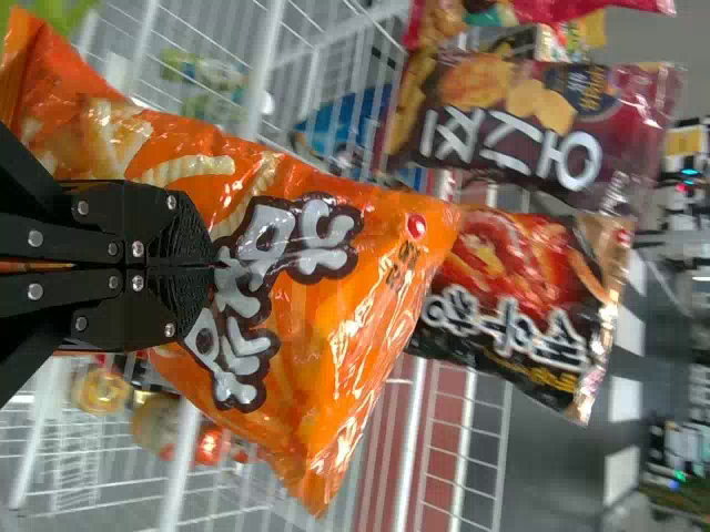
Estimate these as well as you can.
Q1. the depth at the surface at (538, 78)?
(A) 18.2 cm
(B) 36.8 cm
A1. B

Q2. What depth does the camera see the surface at (357, 132) at?
(A) 13.7 cm
(B) 48.8 cm
(C) 25.9 cm
(D) 92.2 cm
A2. B

Q3. Please estimate how far the surface at (551, 402) lies from the surface at (260, 232).
(A) 28.5 cm
(B) 128.3 cm
(C) 13.4 cm
(D) 60.4 cm
A3. A

Q4. What's the camera depth reading for the surface at (557, 103)?
(A) 9.7 cm
(B) 35.9 cm
(C) 18.7 cm
A4. B

Q5. i need the depth for the surface at (257, 221)
(A) 34.7 cm
(B) 18.8 cm
A5. B

Q6. Of the two, the surface at (260, 232) and the surface at (551, 402), which one is farther back?
(A) the surface at (260, 232)
(B) the surface at (551, 402)
A6. B

Q7. How far off is the surface at (179, 321) from whoever took this picture?
(A) 7.0 cm
(B) 15.0 cm
A7. B

